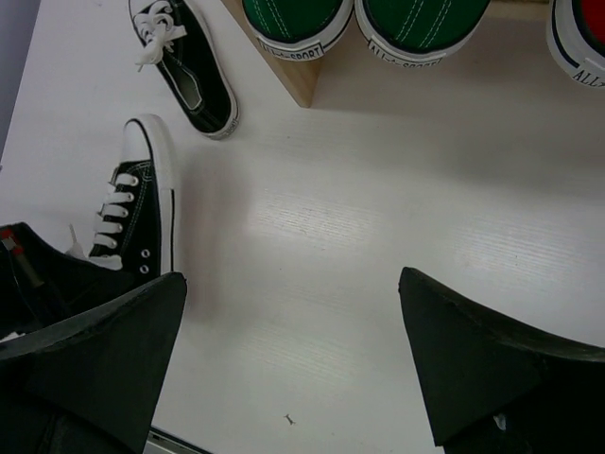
Would the shelved shoe at pixel 577,23 have to shift right in the image to move horizontally toward the green shoe at pixel 410,33? -> no
Working rightmost-first in the camera view, which should be grasped before the other, the shelved shoe at pixel 577,23 or the green shoe at pixel 410,33? -> the shelved shoe
If the two vertical halves of the frame changed places, would the black shoe at pixel 137,218 be found to the right of the centre line? -> yes
Trimming the image upward from its lower edge, which of the black shoe at pixel 137,218 or the green shoe at pixel 410,33 is the last to be trimmed off? -> the green shoe
